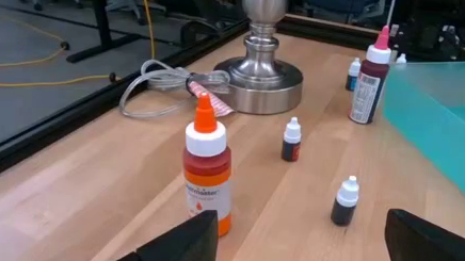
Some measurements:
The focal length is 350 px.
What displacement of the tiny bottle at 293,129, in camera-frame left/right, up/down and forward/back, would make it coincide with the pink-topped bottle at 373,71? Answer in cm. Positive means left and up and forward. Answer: (-9.9, +7.5, +5.4)
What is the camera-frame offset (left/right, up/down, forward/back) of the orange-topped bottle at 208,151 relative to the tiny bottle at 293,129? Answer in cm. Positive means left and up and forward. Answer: (+6.5, -2.9, -12.5)
